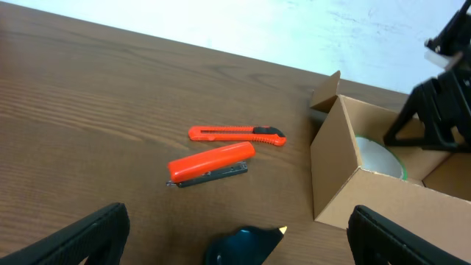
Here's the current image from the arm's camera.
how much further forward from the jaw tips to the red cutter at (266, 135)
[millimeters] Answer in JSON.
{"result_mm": 252}
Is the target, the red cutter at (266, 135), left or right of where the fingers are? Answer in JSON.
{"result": "right"}
